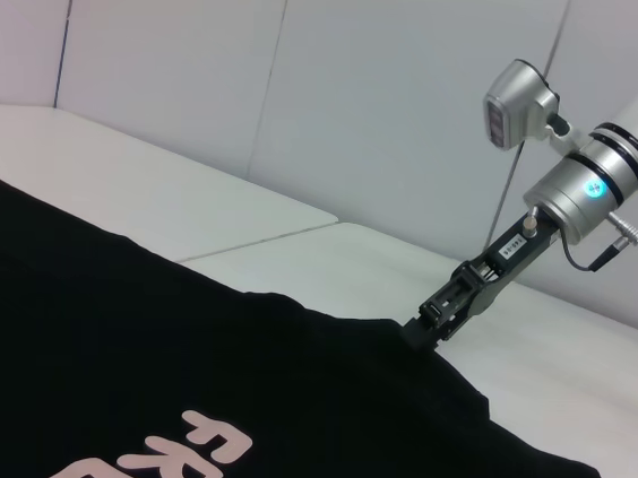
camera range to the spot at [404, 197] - 90.9 centimetres.
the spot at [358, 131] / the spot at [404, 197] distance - 10.8 centimetres.
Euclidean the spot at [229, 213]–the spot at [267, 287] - 22.1 centimetres.
